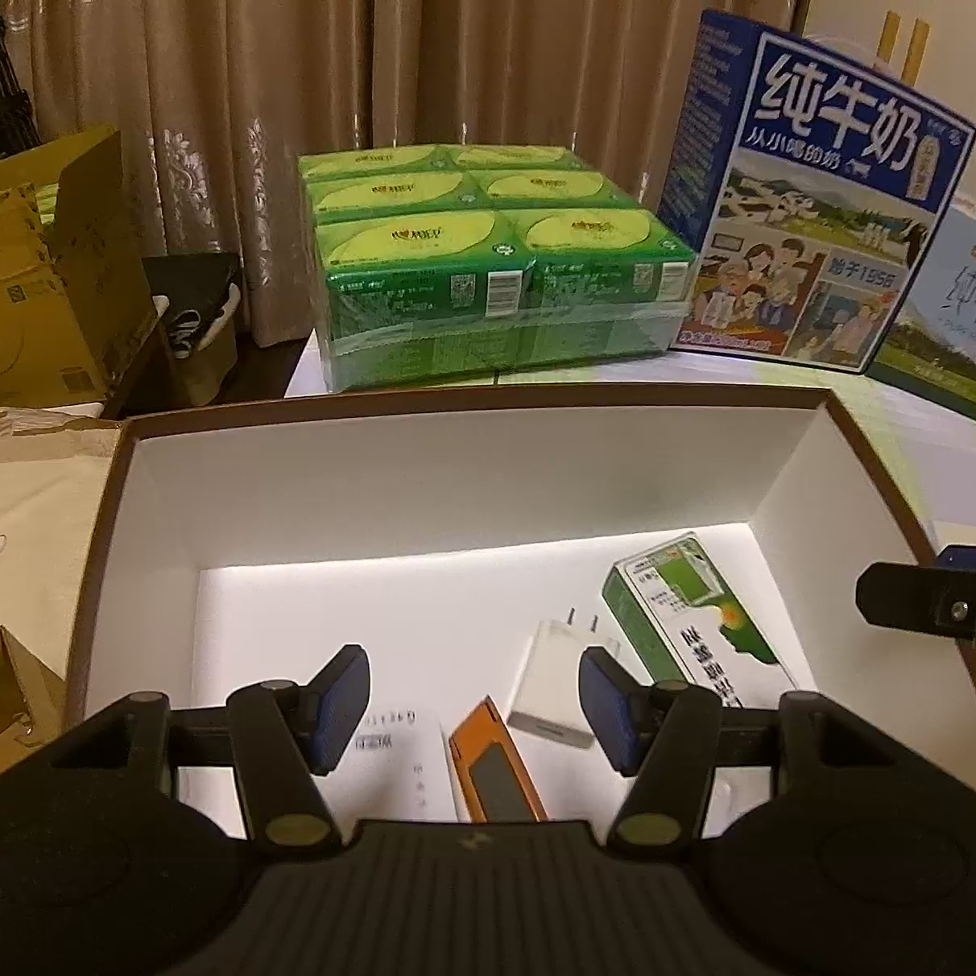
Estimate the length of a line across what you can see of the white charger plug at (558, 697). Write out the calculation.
Real size ≈ 5.4 cm
Edges: (547, 739), (578, 628)
Size in the image = √((578 - 547)² + (739 - 628)²) = 115 px
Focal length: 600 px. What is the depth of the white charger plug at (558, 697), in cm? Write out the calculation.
Depth = focal length × real size / size in the image = 600 × 5.4 / 115 = 28.2 cm
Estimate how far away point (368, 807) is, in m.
0.21
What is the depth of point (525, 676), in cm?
26.6
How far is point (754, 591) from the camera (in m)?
0.33
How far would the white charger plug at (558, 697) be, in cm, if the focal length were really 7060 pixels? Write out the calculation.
Depth = focal length × real size / size in the image = 7060 × 5.4 / 115 = 331.5 cm
